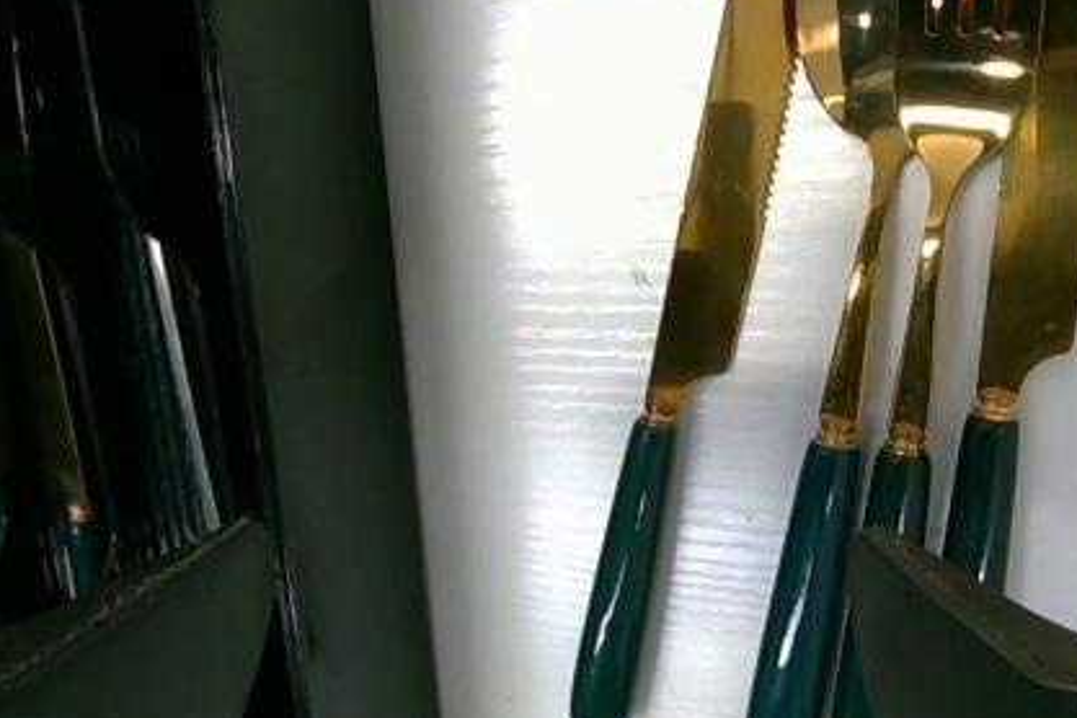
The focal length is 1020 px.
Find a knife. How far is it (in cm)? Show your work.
Pixel: (719, 236)
Edge pixels: (672, 268), (748, 285)
Apparent size = √((748 - 672)² + (285 - 268)²) = 78 px
Actual size ≈ 1.6 cm
Depth = focal length · actual size / apparent size = 1020 · 1.6 / 78 = 20.9 cm
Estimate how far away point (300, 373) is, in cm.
20.2
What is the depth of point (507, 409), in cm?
23.2
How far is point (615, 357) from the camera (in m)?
0.22
